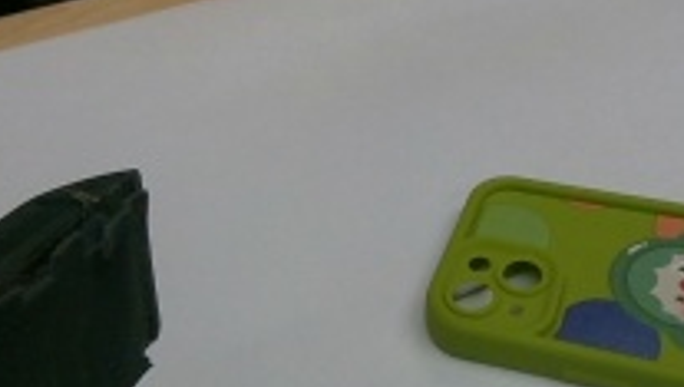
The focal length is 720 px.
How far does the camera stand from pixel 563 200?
9.84 inches

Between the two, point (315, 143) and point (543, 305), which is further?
point (315, 143)

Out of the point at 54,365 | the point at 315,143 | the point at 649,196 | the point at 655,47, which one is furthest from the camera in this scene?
the point at 655,47

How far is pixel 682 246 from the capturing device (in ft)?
0.738

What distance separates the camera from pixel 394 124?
0.317 meters

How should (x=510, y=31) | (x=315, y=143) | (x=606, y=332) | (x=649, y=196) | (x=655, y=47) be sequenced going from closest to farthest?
(x=606, y=332), (x=649, y=196), (x=315, y=143), (x=655, y=47), (x=510, y=31)

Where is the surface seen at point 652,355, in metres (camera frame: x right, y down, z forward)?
(0.088, 0.046, 0.195)

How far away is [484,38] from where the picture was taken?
0.365 m

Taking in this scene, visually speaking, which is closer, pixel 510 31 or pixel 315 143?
pixel 315 143

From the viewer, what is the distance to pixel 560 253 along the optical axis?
0.230 m

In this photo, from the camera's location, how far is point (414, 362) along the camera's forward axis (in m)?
0.221

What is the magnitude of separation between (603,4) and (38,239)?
0.368m

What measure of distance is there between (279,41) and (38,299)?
12.98 inches

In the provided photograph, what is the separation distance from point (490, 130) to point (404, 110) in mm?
42

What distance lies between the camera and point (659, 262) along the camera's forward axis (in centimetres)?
22.1

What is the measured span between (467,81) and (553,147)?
0.064 metres

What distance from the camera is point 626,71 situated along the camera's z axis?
0.326 meters

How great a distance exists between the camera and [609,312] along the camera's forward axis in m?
0.210

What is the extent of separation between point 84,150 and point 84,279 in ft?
0.881

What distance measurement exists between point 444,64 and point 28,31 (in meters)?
0.272

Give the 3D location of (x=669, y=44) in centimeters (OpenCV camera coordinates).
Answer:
(16.4, -7.5, 34.1)

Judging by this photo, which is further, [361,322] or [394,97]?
[394,97]

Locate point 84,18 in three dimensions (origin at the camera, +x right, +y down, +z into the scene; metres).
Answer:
(-0.158, -0.110, 0.470)
